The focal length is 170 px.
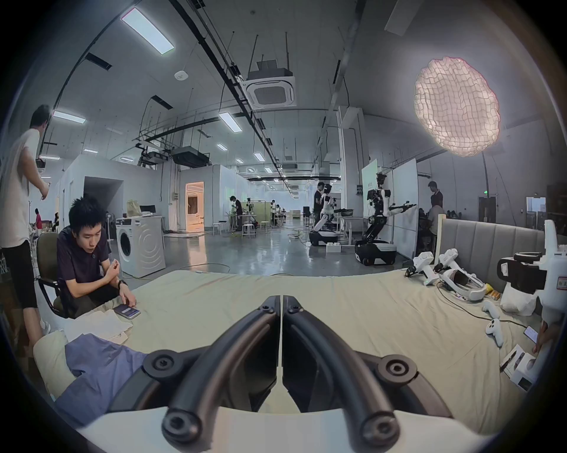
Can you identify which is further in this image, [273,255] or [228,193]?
[228,193]

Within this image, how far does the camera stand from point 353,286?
81.5cm

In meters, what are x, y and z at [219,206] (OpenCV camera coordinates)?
(-2.645, -0.855, 6.553)

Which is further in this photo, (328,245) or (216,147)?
(216,147)

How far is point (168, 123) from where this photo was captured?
470.3 cm

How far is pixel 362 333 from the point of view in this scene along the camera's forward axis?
441mm

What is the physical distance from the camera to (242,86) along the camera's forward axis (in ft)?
7.597

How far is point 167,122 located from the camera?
4662 mm

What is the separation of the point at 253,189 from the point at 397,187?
5888mm

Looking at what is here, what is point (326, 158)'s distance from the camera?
6838 mm

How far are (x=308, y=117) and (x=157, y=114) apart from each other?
603.7 centimetres

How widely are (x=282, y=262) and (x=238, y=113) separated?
4.074m

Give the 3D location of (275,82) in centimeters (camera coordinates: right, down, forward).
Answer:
(-14.5, -261.9, 227.4)

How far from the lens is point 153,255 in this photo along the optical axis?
1.947m

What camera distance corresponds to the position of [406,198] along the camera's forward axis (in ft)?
8.223

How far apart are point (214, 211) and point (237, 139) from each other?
10.712 feet

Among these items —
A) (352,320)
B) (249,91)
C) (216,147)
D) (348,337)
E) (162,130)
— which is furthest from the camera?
(216,147)

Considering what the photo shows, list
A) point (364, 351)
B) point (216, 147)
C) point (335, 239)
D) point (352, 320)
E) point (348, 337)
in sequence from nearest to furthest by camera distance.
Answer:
point (364, 351) → point (348, 337) → point (352, 320) → point (335, 239) → point (216, 147)

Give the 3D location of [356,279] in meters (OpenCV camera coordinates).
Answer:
(0.428, 0.310, 0.903)

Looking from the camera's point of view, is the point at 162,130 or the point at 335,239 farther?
the point at 162,130

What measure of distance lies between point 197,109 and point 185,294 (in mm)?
6256

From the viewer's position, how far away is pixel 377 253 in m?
2.349

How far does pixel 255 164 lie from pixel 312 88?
4.330m
